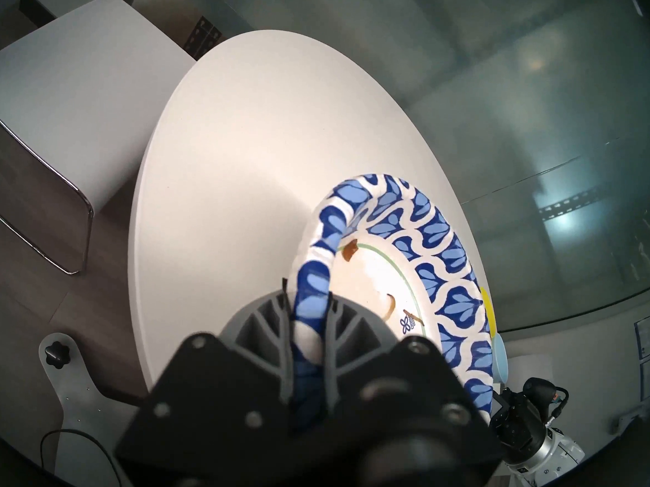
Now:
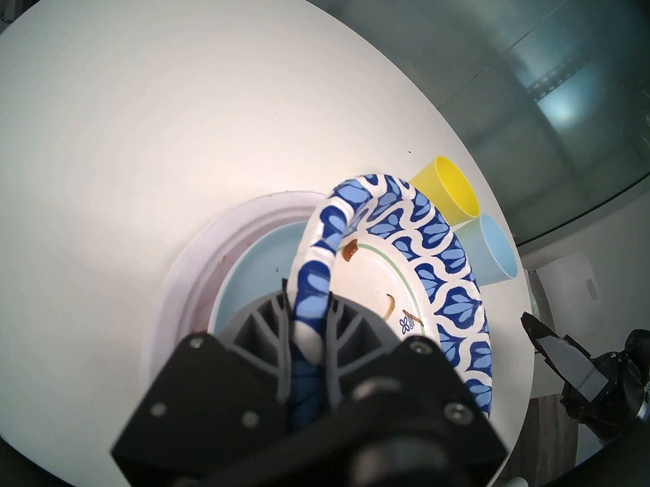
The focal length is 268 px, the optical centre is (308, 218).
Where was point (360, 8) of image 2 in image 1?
[425, 108]
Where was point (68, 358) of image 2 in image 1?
hidden
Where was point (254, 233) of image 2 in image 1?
hidden
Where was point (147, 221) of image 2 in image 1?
hidden
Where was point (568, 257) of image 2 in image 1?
[534, 356]
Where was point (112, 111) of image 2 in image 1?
[288, 211]
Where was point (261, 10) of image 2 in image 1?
[364, 110]
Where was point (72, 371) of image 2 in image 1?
hidden
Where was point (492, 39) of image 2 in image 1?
[524, 163]
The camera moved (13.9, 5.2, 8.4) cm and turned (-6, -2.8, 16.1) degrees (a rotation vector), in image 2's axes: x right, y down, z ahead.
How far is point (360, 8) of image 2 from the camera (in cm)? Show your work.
Match in image 1: (425, 108)
Lens distortion: too large to triangulate
Depth by eye ≈ 65.2 cm
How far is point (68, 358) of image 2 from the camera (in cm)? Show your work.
Match in image 1: hidden, so can't triangulate
Depth by eye ≈ 11.1 cm
